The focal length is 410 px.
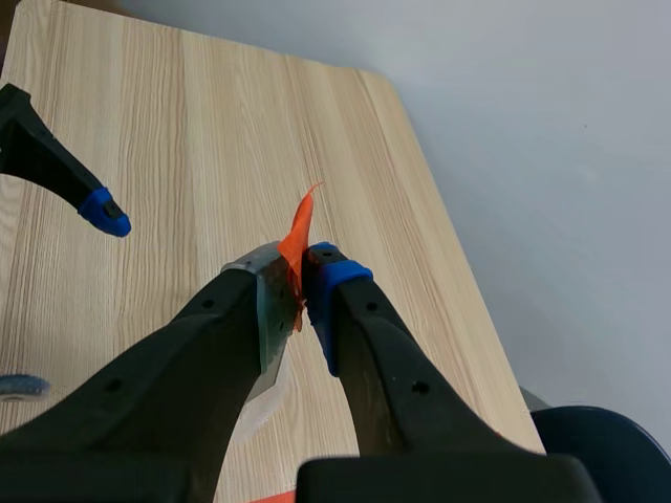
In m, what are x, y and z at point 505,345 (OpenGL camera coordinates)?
(0.496, -0.290, -1.232)

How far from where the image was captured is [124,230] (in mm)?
231

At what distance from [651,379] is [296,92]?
1213mm

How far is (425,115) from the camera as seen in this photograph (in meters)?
0.825

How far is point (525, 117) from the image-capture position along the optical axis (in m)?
0.758

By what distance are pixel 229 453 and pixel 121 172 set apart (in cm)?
32.7

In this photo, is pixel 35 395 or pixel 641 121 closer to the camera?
pixel 35 395

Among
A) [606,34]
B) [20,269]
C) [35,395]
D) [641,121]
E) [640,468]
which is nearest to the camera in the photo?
[35,395]

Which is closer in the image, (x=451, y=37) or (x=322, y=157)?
(x=322, y=157)

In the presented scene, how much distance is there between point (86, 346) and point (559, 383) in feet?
4.368

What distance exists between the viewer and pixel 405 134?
0.731 meters

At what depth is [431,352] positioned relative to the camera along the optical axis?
0.513m

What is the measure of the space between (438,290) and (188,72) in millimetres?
477

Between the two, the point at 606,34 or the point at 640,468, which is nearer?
the point at 640,468

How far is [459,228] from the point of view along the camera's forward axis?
993mm

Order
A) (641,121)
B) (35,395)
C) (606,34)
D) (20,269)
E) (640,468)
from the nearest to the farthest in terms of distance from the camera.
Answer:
(35,395)
(20,269)
(640,468)
(606,34)
(641,121)

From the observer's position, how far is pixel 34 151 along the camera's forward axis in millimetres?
210

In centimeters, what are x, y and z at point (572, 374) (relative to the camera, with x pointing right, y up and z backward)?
(69.7, -37.7, -122.1)

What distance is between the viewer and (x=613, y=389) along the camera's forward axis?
1202 mm

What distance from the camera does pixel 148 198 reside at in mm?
464

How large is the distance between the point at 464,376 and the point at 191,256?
0.361 metres

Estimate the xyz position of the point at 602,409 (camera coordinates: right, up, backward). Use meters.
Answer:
(0.333, -0.204, -0.516)

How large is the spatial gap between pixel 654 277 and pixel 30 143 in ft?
3.615
